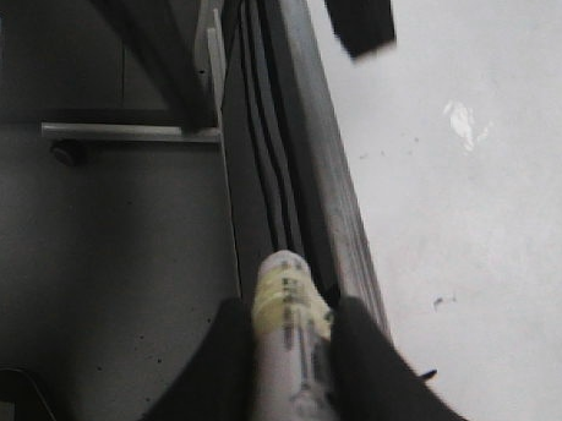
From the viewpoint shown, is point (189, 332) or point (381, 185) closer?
point (381, 185)

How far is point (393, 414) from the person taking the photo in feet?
0.249

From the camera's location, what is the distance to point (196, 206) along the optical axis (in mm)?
1279

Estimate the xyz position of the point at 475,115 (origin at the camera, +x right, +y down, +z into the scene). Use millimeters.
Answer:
(101, -49, 306)

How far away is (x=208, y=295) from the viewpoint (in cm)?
119.0

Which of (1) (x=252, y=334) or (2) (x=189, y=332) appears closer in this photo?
(1) (x=252, y=334)

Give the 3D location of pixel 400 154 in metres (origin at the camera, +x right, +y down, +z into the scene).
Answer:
(0.065, -0.030, 0.323)

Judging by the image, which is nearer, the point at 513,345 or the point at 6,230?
the point at 513,345

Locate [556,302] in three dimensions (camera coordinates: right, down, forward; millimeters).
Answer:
(118, 39, 256)

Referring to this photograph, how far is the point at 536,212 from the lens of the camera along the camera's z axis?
10.76 inches

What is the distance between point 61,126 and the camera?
4.142 feet

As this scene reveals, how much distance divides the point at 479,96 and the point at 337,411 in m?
0.258

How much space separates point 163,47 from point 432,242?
19.8cm

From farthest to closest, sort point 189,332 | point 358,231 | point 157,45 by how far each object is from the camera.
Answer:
1. point 189,332
2. point 358,231
3. point 157,45

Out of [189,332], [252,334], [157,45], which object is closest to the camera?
[252,334]

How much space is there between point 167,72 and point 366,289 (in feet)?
0.637

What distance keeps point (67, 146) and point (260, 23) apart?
892 millimetres

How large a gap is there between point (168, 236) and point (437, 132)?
98.2cm

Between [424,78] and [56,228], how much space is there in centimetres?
104.6

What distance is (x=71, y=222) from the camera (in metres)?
1.236

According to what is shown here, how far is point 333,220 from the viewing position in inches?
12.79

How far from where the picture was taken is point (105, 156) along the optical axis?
4.295 ft

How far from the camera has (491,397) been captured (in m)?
0.259
